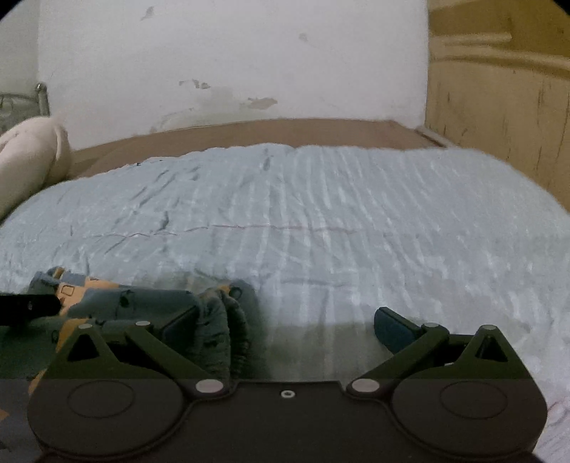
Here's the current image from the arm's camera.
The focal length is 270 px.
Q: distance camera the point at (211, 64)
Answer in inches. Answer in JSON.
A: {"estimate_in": 39.6}
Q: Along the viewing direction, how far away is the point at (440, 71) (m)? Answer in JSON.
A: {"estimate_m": 0.827}
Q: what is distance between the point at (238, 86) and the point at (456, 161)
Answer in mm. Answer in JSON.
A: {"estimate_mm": 1055}
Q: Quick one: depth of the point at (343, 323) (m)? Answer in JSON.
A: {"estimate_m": 0.157}
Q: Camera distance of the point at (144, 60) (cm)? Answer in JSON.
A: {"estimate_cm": 95.7}
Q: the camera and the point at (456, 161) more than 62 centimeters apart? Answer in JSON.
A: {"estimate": false}
